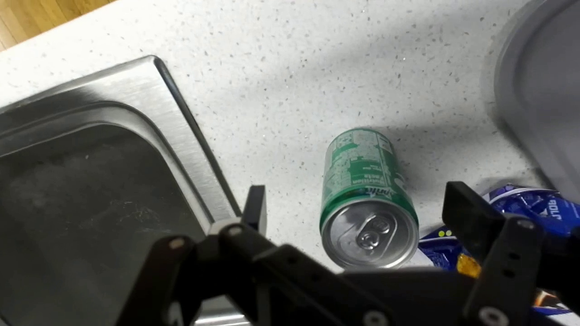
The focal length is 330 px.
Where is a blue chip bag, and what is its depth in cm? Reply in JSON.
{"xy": [539, 208], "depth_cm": 23.0}
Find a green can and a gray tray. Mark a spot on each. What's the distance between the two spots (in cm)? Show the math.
Green can: pixel (362, 168), depth ≈ 20.3 cm
Gray tray: pixel (548, 95), depth ≈ 23.6 cm
Offset in the image plane ≈ 14.8 cm
Depth offset = 23.6 − 20.3 = 3.3 cm
Straight-line distance = √(offset in the image plane² + depth offset²) = √(14.8² + 3.3²) = 15.2 cm
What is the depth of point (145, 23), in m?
0.25
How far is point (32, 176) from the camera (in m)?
0.34
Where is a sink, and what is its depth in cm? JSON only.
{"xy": [149, 91], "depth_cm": 27.1}
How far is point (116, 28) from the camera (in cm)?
25.3
